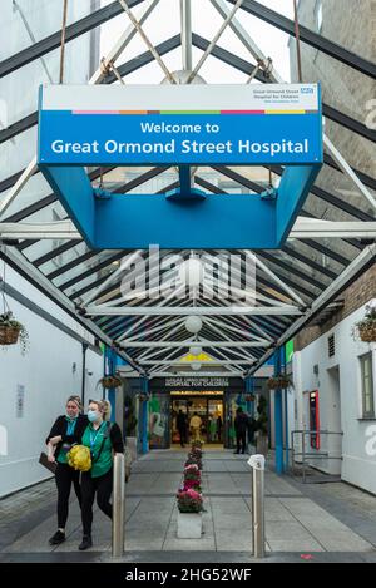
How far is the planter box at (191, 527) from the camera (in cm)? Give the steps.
Endpoints: (189, 513), (189, 539)
Actual size ≈ 29.0 cm
Apparent size = 539 - 513 = 26 px
Focal length ≈ 690 px
Distance from the camera = focal length * actual size / apparent size = 690 * 29.0 / 26 = 769.6 cm
